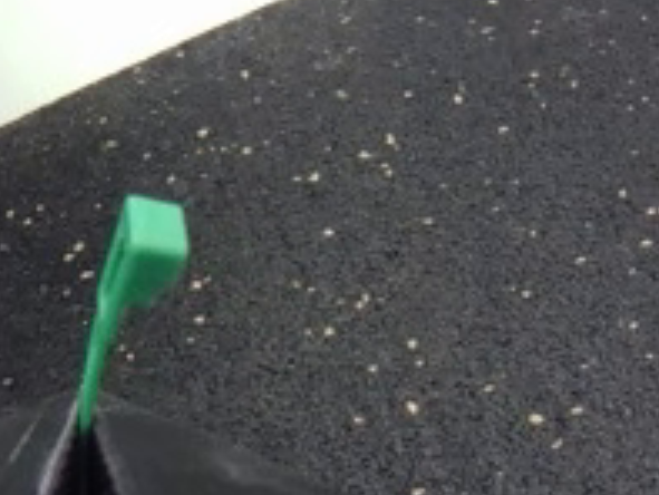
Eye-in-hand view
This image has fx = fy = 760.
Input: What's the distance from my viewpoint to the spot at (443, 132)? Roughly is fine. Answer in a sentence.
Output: The image puts the spot at (443, 132) at a depth of 0.44 m.
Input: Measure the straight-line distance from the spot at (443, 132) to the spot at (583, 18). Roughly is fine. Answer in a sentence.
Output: The distance of the spot at (443, 132) from the spot at (583, 18) is about 0.14 m.
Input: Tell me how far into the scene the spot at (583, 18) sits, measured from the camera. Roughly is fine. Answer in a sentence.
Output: The z-distance from the camera to the spot at (583, 18) is 0.47 m.
